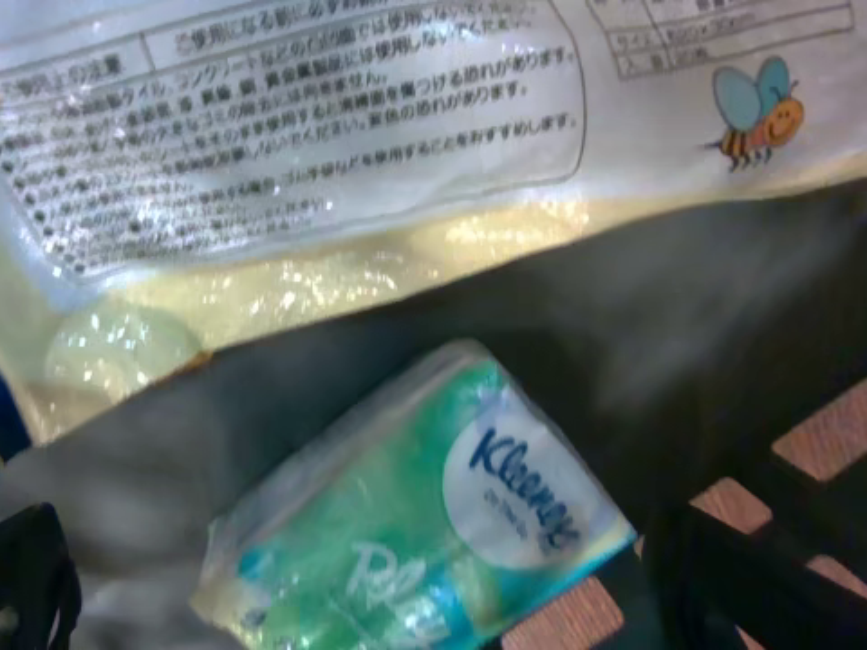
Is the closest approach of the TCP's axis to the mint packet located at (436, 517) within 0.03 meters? Yes
